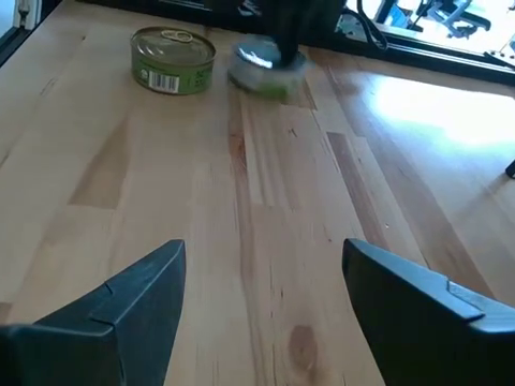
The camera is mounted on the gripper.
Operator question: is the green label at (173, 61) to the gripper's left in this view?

Yes

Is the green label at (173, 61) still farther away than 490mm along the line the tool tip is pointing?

No

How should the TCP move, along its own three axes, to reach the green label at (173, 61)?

Left by 71mm; up by 57mm; forward by 256mm

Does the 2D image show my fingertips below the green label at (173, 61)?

Yes

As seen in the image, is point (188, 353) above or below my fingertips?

Below

